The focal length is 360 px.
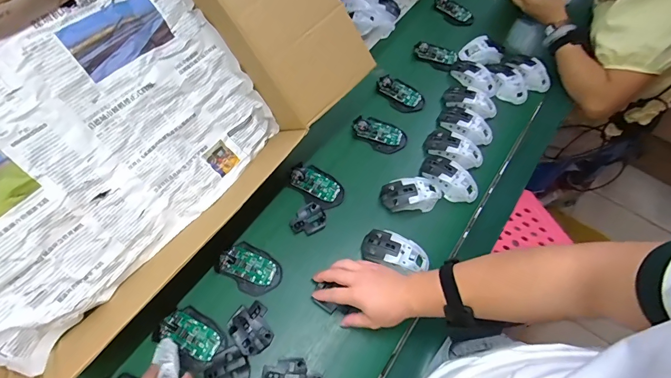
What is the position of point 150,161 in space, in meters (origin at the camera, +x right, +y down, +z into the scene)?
(-0.279, -0.041, 0.526)

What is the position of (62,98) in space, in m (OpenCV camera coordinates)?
(-0.359, -0.119, 0.453)

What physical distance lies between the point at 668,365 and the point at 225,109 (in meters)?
0.582

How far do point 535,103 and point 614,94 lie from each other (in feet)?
0.475

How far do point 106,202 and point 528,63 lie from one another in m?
0.899

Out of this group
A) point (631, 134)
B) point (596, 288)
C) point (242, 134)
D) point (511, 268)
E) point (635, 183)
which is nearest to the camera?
point (596, 288)

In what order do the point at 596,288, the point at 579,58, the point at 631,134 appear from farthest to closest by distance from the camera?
1. the point at 631,134
2. the point at 579,58
3. the point at 596,288

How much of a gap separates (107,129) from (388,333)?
0.522 meters

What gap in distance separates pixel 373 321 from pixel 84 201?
43.9 centimetres

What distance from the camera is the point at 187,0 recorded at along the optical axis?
0.527m

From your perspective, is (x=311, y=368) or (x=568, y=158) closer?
(x=311, y=368)

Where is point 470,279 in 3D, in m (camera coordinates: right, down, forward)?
(0.166, 0.111, 0.457)

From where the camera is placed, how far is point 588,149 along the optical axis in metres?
1.131

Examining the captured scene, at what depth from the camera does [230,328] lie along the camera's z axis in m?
0.554

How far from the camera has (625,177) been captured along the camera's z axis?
1474 millimetres

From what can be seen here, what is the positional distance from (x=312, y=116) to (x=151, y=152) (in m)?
0.254

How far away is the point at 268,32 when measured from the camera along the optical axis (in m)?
0.536

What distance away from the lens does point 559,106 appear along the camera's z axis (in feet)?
2.789

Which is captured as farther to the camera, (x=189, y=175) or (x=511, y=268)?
(x=189, y=175)

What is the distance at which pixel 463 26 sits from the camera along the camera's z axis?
94.6 cm

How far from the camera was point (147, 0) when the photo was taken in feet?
1.654

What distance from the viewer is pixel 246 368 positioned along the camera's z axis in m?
0.540

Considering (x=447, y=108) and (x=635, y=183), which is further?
(x=635, y=183)
